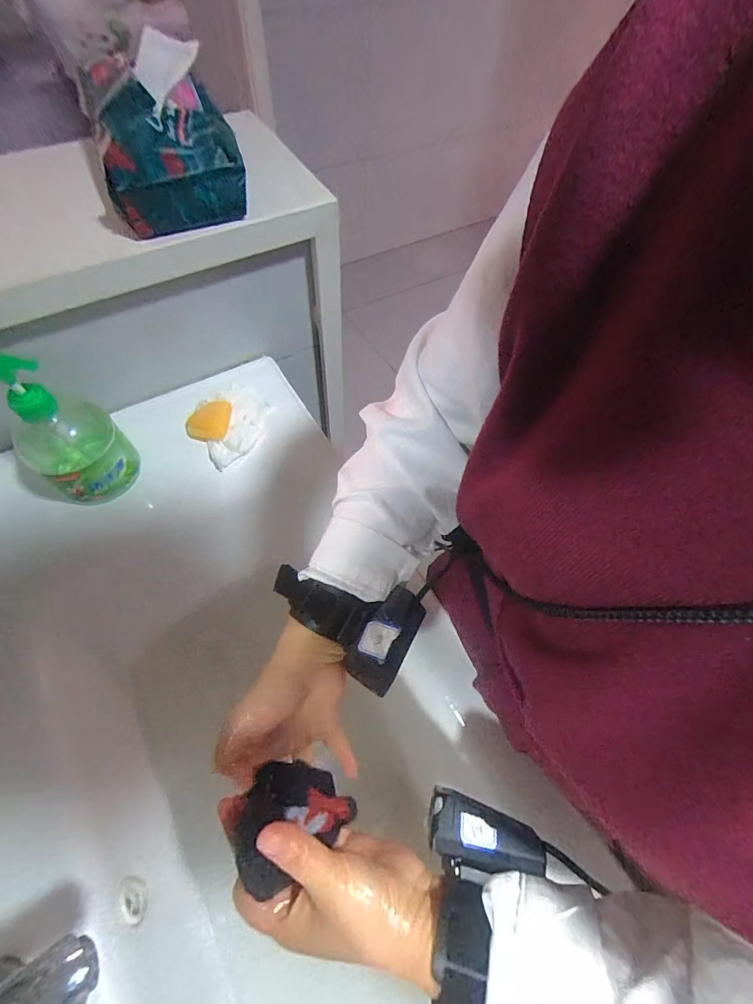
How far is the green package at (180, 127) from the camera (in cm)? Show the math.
Opposite edges: (145, 28), (188, 232)
Actual size ≈ 19.5 cm
Apparent size = sqrt((188 - 145)^2 + (232 - 28)^2) = 208 px
Focal length ≈ 410 px
Distance = focal length * actual size / apparent size = 410 * 19.5 / 208 = 38.4 cm
